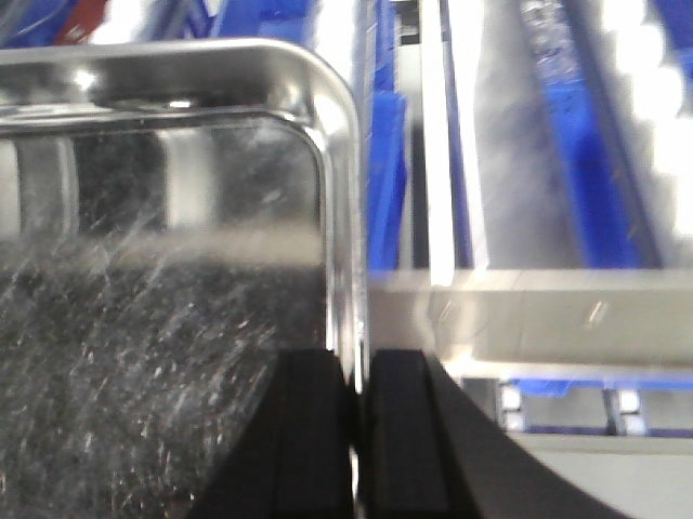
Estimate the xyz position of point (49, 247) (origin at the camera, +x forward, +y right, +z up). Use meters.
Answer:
(0.166, -0.092, -0.002)

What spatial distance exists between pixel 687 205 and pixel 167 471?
0.712ft

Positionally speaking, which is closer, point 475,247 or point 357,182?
point 357,182

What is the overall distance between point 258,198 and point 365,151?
39 mm

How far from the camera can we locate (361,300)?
0.488ft

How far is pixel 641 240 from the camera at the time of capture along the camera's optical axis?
9.02 inches

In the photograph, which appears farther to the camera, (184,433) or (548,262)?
(548,262)

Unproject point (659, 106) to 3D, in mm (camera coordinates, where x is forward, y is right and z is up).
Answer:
(242, 141, 61)

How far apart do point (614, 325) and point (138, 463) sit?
0.186m

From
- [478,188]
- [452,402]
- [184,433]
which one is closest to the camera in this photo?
[452,402]

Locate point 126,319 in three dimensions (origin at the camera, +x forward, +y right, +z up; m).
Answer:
(0.158, -0.065, -0.023)

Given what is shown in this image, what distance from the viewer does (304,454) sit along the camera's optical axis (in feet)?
0.262

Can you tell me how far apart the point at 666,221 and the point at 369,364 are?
175 millimetres

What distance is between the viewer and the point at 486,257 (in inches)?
9.10

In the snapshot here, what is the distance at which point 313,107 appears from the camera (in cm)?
16.5

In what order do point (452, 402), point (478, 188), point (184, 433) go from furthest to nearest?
point (478, 188) > point (184, 433) > point (452, 402)

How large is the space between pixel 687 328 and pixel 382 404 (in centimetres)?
18.0

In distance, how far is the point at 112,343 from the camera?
156 millimetres

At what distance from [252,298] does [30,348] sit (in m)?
0.067

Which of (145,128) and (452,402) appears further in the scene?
(145,128)

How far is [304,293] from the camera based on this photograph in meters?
0.154

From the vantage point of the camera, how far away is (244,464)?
0.076 meters

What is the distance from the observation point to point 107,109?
173 mm
